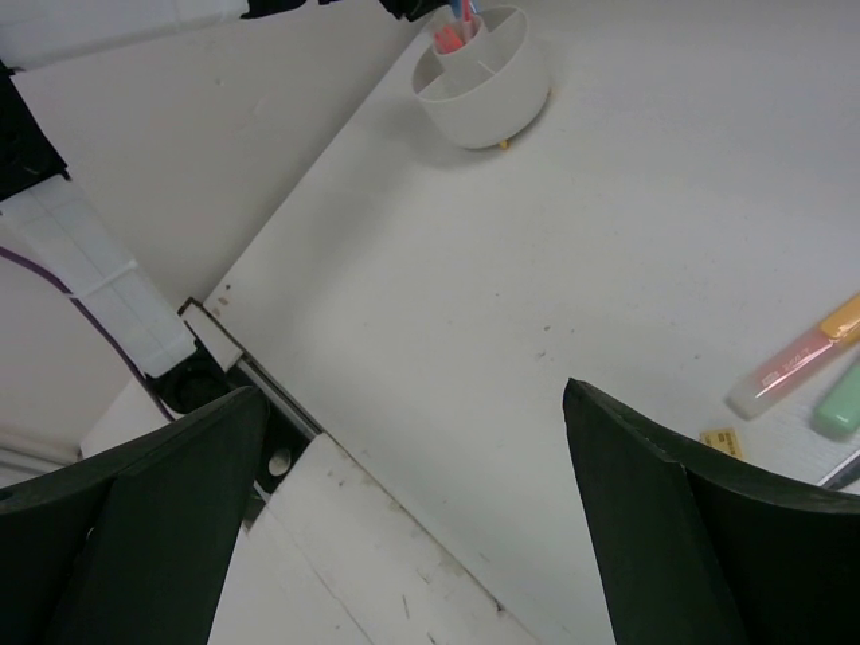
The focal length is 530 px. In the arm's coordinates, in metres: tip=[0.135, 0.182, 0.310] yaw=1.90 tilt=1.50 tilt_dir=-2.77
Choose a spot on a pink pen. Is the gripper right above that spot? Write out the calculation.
Pink pen: pixel (825, 341)
Going straight down, the gripper lands at: (640, 570)
Gap right in the image ~ 0.154 m
Gap up in the image ~ 0.126 m
Image right, in the arm's axes = (cos(yaw), sin(yaw)) = (cos(1.90), sin(1.90)) = (-0.323, 0.946)
Image up, in the arm's axes = (-sin(yaw), cos(yaw)) = (-0.946, -0.323)
Move = gap right * image right + gap up * image up = 0.154 * (-0.323, 0.946) + 0.126 * (-0.946, -0.323) = (-0.169, 0.105) m
Goal = tip + move = (0.135, 0.182) + (-0.169, 0.105) = (-0.034, 0.287) m
Distance to move = sqrt((-0.169)**2 + 0.105**2) = 0.199 m
Lined up (within 0.02 m)? 0.199 >= 0.02, so no
